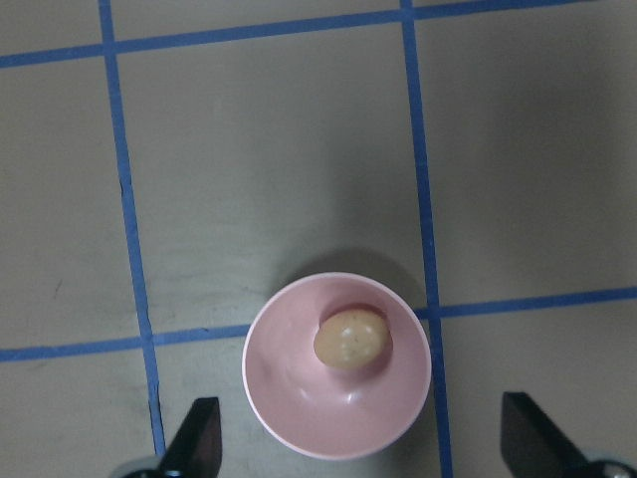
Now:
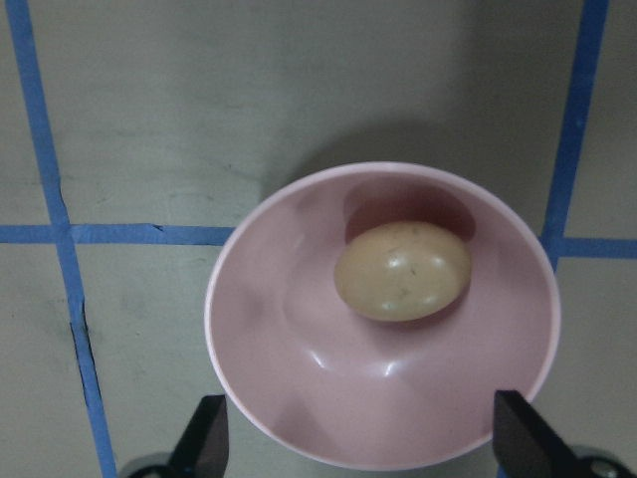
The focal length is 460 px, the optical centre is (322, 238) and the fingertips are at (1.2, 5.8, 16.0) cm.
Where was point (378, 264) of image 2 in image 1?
[337, 336]
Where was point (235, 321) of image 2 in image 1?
[258, 375]
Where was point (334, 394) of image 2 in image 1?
[319, 417]
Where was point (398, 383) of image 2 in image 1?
[355, 406]
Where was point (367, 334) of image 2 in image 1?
[336, 380]
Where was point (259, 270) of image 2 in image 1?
[269, 345]
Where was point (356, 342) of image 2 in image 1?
[329, 385]
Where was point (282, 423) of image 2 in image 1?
[291, 437]
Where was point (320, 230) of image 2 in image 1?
[303, 319]
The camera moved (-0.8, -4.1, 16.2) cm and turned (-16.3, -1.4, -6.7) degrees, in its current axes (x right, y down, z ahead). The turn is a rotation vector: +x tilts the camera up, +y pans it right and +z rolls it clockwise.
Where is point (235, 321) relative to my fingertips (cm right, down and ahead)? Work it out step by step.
Same point in image 1: (258, 375)
Lens distortion: small
Without the rotation = (258, 375) rotated by (16.3, 1.4, 6.7) degrees = (264, 233)
Disparity in y = 233 − 321 = -88 px
Pixels from centre = 233 − 238 = -5 px
Depth = (focal length × move down − pixels from centre × move ahead) / disparity = (460 × (-4.1) − (-5) × 16.2) / (-88) = (-1886 − (-81)) / (-88) = -1805 / (-88) = 20.5 cm
Right of the camera = (x − centre x) × depth / focal length = (235 − 322) × 20.5 / 460 = -3.9 cm
Down from the camera = (y − centre y) × depth / focal length = (321 − 238) × 20.5 / 460 = 3.7 cm
From the fingertips = (right, down, depth) − fingertips = (-3.9, 3.7, 20.5) − (1.2, 5.8, 16.0) = (-5.1, -2.1, 4.5) cm
Would closing now pinch that exact spot? no
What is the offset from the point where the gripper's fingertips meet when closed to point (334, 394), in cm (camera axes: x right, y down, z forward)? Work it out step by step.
Same point in image 1: (319, 417)
Lens distortion: small
Without the rotation = (319, 417) rotated by (16.3, 1.4, 6.7) degrees = (318, 277)
Disparity in y = 277 − 394 = -117 px
Pixels from centre = 277 − 238 = 39 px
Depth = (focal length × move down − pixels from centre × move ahead) / disparity = (460 × (-4.1) − 39 × 16.2) / (-117) = (-1886 − 631.8) / (-117) = -2517.8 / (-117) = 21.5 cm
Right of the camera = (x − centre x) × depth / focal length = (334 − 322) × 21.5 / 460 = 0.6 cm
Down from the camera = (y − centre y) × depth / focal length = (394 − 238) × 21.5 / 460 = 7.3 cm
From the fingertips = (right, down, depth) − fingertips = (0.6, 7.3, 21.5) − (1.2, 5.8, 16.0) = (-0.6, 1.5, 5.5) cm
Would closing now pinch that exact spot? no
